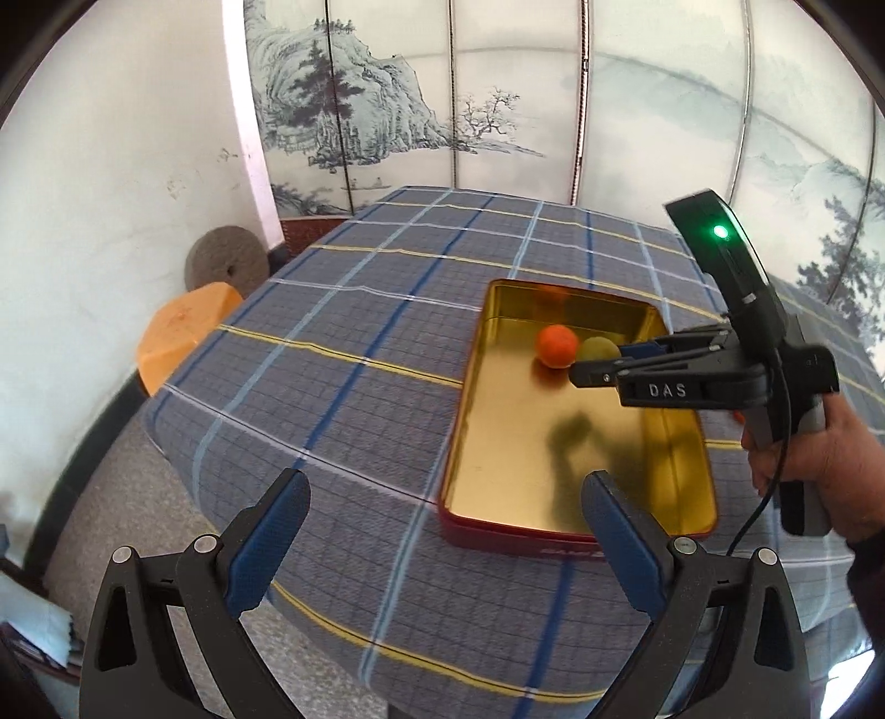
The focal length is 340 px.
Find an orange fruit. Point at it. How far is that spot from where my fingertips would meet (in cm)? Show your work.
Where the fingertips would meet: at (443, 463), depth ≈ 13.1 cm
Orange fruit: at (557, 343), depth ≈ 28.1 cm
Forward = object depth - fingertip depth = 28.1 - 13.1 = 15.0 cm
Right of the fingertips ≈ 9.8 cm
Down from the fingertips ≈ -6.2 cm
Straight-line distance = sqrt(forward^2 + right^2 + down^2) = sqrt(15.0^2 + 9.8^2 + (-6.2)^2) = 19.0 cm
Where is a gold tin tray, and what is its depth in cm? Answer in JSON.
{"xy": [530, 435], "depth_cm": 25.4}
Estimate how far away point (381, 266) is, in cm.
44.6
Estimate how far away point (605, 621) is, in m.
0.153
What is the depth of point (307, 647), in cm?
59.0
